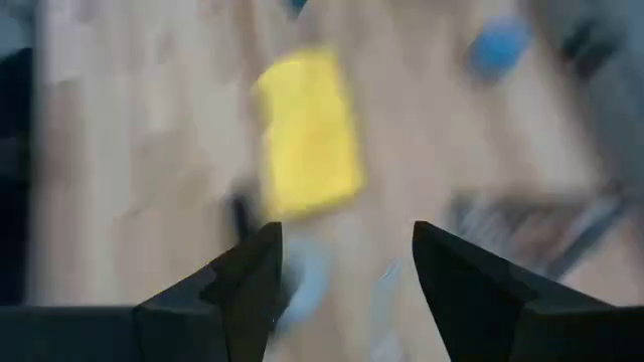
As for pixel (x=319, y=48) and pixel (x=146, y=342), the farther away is pixel (x=319, y=48).
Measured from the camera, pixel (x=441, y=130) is 0.444 meters away.
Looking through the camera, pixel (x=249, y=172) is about 0.428 meters away.
